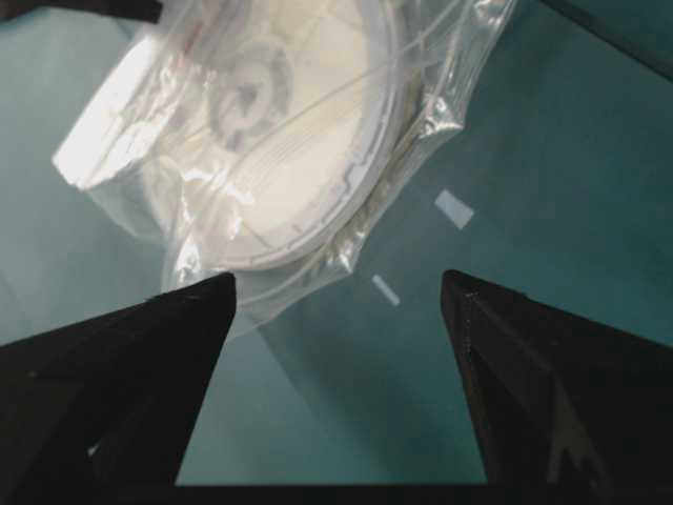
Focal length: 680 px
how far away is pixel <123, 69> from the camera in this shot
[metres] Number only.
0.425

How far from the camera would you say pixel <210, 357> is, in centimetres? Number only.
14.3

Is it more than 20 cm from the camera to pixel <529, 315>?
No.

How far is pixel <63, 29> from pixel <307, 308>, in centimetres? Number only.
29.5

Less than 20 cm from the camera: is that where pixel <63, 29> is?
No.

